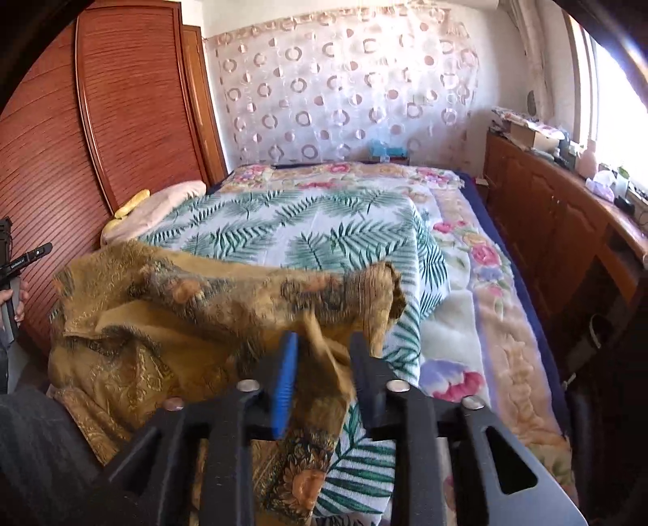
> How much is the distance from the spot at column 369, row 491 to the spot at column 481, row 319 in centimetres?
52.5 cm.
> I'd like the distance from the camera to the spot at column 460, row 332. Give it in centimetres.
49.7 cm.
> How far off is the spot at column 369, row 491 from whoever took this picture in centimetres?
12.4 cm.
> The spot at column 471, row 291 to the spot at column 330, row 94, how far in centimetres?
193.2 cm.
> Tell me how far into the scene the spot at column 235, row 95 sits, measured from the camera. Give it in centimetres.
179.2 cm.
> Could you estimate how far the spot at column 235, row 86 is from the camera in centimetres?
172.8 cm.
